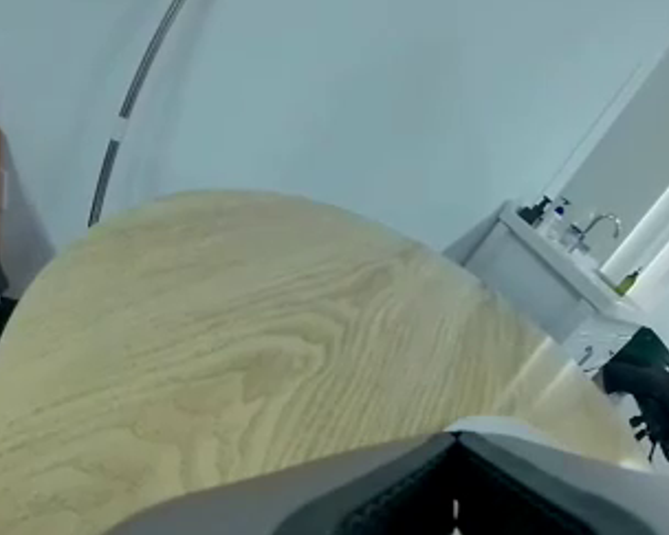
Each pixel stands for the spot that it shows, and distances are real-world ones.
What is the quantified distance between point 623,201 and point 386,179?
1444mm

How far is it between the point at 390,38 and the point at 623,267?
2.393 metres

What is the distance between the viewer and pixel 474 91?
0.741 m

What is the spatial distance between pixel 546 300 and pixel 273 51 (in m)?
0.957

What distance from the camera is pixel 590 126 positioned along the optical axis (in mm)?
890

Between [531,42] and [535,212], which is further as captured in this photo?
[535,212]

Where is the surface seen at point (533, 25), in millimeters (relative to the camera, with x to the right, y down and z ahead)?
(462, -651, 645)

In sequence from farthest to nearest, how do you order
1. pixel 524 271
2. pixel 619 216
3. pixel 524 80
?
pixel 619 216 → pixel 524 271 → pixel 524 80

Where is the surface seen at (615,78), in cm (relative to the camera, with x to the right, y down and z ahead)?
(90.9, -69.5, 78.1)

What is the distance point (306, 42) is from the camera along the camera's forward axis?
603 millimetres

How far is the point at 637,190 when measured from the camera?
127.0 cm

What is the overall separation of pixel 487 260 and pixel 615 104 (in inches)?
31.19

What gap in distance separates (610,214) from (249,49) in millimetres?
1768

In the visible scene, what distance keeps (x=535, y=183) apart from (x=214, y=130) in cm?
99.1

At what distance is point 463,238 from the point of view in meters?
1.058

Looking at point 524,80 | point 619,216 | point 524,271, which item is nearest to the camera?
point 524,80

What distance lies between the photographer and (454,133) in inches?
31.68

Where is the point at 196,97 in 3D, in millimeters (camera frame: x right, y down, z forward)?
(-274, -311, 617)

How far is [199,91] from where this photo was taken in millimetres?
610

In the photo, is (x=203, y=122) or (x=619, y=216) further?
(x=619, y=216)

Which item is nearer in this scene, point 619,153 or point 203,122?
point 203,122

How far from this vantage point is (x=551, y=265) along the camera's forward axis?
866mm

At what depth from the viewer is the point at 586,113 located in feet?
2.796
